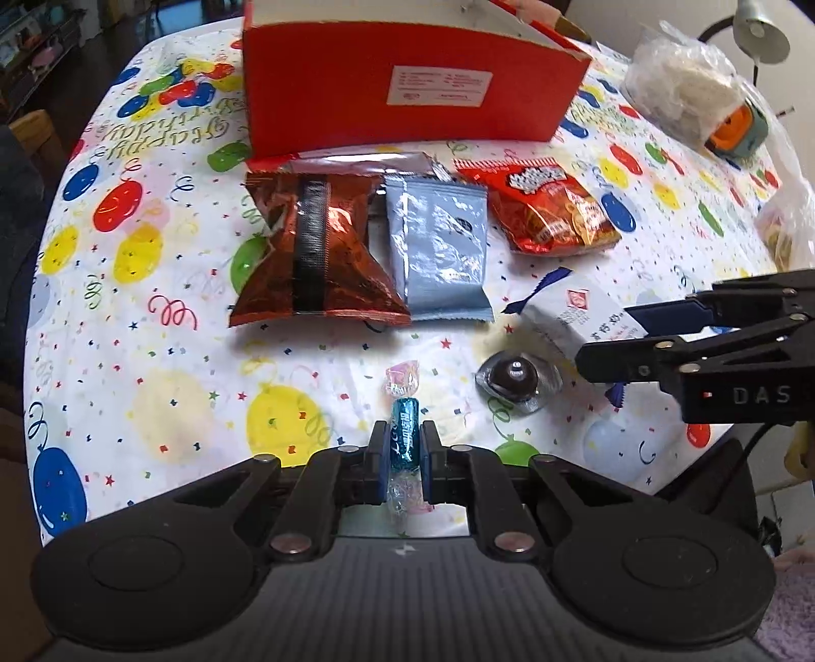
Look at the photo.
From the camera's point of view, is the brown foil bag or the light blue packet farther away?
The light blue packet is farther.

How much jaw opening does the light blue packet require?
Something like 5.5 centimetres.

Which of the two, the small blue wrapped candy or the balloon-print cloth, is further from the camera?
That would be the balloon-print cloth.

